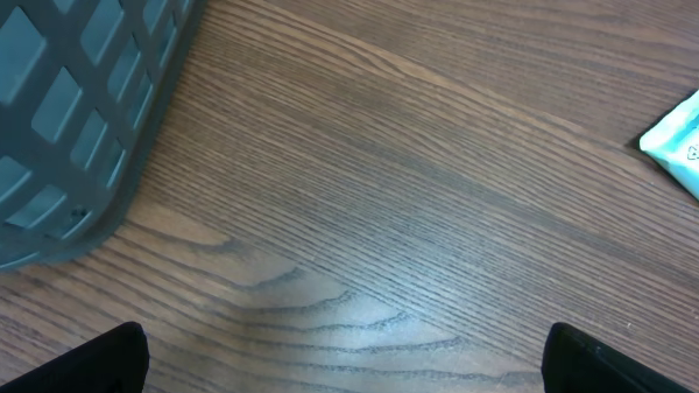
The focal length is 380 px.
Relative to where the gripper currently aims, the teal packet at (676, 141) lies 22.4 centimetres to the right and 0.4 centimetres up.
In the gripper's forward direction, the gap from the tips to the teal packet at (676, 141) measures 17.4 centimetres.
